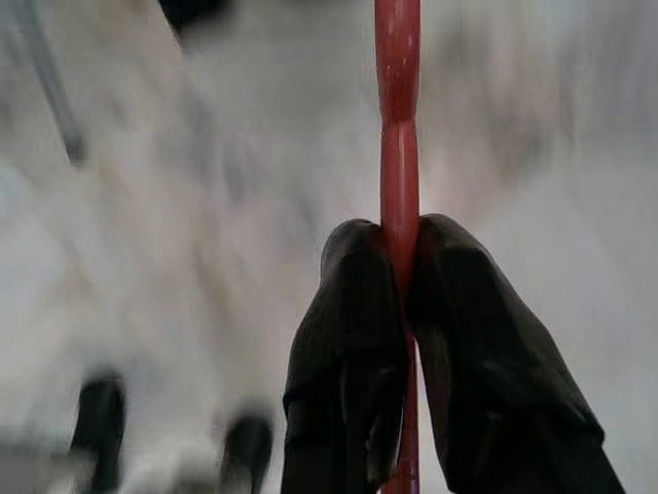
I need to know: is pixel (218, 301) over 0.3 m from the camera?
yes

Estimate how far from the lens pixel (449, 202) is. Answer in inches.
about 28.3 in

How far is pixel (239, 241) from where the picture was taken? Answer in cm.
about 70.0 cm

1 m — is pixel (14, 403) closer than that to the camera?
yes

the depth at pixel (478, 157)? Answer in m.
about 0.738 m

